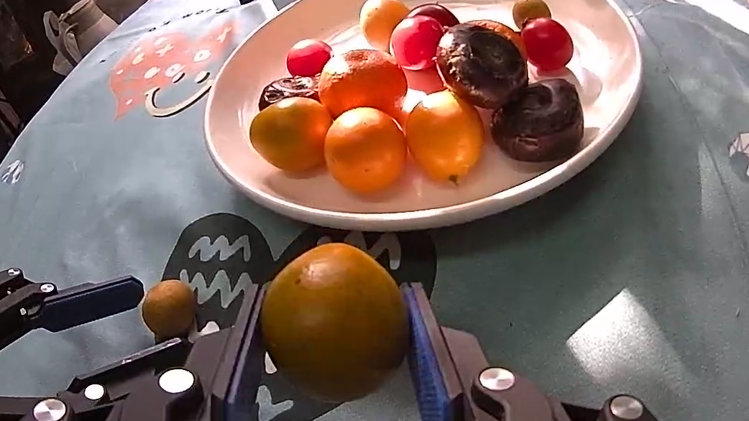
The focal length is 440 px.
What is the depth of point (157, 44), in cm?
43.7
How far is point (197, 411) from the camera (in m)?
0.072
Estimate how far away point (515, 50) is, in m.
0.181
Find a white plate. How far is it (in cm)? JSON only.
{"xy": [611, 33], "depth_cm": 20.5}
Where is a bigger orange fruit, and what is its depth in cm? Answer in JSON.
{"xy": [334, 320], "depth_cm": 9.7}
